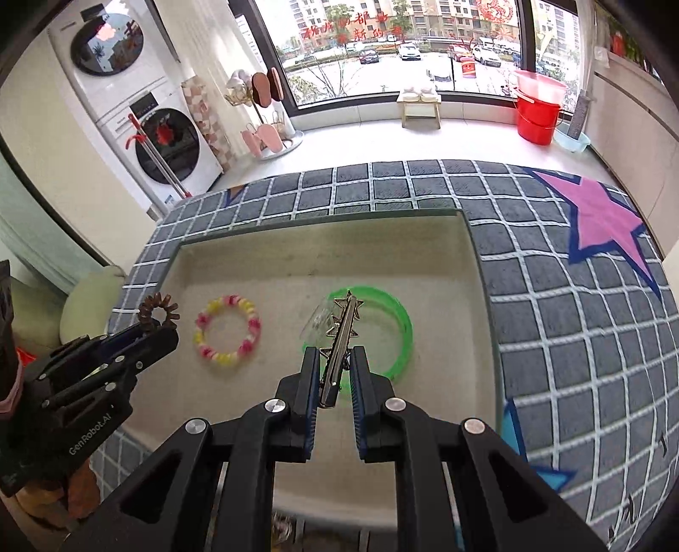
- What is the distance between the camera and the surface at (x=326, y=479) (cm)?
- Estimated at 14 cm.
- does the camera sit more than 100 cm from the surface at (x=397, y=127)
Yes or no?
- Yes.
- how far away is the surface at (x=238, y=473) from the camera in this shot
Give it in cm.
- It's 5 cm away.
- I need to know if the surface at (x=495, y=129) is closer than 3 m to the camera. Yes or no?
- Yes.
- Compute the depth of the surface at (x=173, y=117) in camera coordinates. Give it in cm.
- I'd estimate 110 cm.
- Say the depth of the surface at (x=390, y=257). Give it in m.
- It's about 0.21 m away.
